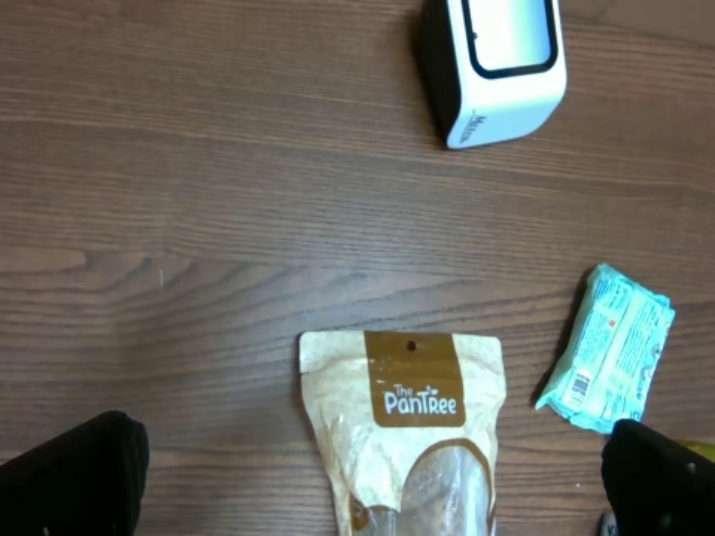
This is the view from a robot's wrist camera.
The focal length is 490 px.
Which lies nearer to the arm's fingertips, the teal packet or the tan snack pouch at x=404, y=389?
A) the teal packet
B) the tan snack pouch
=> B) the tan snack pouch
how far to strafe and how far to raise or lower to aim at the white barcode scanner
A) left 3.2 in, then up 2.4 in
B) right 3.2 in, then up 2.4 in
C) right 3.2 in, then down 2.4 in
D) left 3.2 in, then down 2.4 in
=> B) right 3.2 in, then up 2.4 in
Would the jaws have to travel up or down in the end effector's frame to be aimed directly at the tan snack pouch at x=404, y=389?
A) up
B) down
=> B) down
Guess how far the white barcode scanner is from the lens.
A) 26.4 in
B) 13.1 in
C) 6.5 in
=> B) 13.1 in
